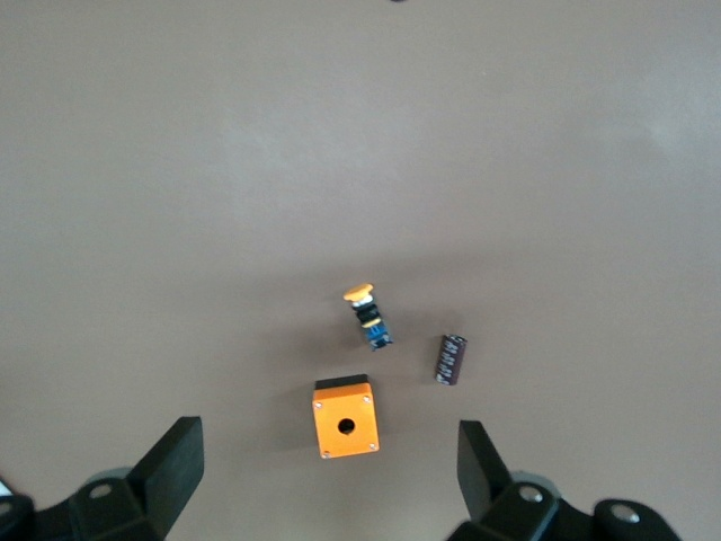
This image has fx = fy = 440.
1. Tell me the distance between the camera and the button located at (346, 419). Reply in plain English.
Roughly 543 mm from the viewpoint.
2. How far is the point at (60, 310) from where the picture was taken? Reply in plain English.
546 mm or so.
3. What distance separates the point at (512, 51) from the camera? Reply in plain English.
It's roughly 535 mm from the lens.
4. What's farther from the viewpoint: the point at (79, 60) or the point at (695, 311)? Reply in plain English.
The point at (695, 311) sits farther back.
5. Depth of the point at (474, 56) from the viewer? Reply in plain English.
Roughly 533 mm.
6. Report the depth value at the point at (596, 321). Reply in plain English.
The camera is 599 mm from the point at (596, 321).
